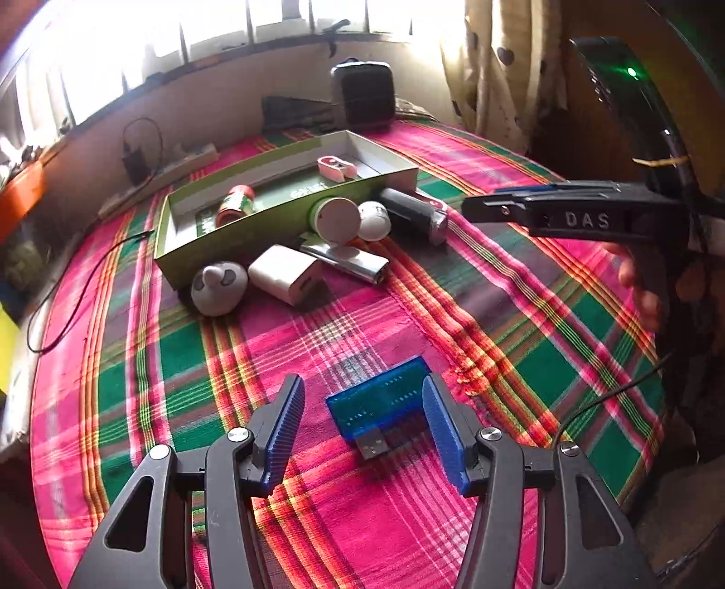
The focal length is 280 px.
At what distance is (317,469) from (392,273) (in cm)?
13.5

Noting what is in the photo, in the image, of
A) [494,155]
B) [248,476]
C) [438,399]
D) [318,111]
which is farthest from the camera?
[318,111]

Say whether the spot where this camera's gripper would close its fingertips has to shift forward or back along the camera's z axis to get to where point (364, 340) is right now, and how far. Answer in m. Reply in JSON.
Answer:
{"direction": "forward", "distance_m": 0.032}

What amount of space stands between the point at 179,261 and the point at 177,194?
145 millimetres

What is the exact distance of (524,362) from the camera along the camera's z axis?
145mm

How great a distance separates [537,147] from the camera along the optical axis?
2.523 feet

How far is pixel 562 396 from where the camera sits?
128mm

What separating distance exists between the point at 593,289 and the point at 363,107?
438mm

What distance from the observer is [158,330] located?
0.17m

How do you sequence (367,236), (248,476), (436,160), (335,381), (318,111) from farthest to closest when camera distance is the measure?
(318,111) → (436,160) → (367,236) → (335,381) → (248,476)

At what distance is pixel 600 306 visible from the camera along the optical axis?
165 mm

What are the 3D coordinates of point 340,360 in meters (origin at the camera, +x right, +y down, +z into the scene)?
(-0.012, 0.030, 0.155)

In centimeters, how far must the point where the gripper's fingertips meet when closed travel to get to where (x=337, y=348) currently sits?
3.4

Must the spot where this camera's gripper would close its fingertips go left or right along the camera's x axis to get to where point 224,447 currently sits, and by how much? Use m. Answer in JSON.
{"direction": "left", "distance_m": 0.040}

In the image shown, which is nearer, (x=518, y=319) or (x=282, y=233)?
(x=518, y=319)

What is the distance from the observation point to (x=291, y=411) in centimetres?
9.7

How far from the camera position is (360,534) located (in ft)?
0.31

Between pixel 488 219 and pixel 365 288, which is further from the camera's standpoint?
pixel 365 288

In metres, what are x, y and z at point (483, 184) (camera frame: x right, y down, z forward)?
(0.143, -0.145, 0.283)

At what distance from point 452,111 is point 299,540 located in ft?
2.59

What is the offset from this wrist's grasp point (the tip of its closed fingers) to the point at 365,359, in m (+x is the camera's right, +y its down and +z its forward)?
(0.002, -0.006, 0.024)

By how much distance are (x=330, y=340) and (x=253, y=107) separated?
572 millimetres

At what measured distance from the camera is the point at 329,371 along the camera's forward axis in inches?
5.93

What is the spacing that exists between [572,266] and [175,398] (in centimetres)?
32.3

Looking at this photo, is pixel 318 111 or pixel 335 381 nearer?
pixel 335 381

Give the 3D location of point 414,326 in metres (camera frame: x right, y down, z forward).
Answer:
(0.031, 0.011, 0.166)

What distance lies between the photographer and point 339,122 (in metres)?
0.41
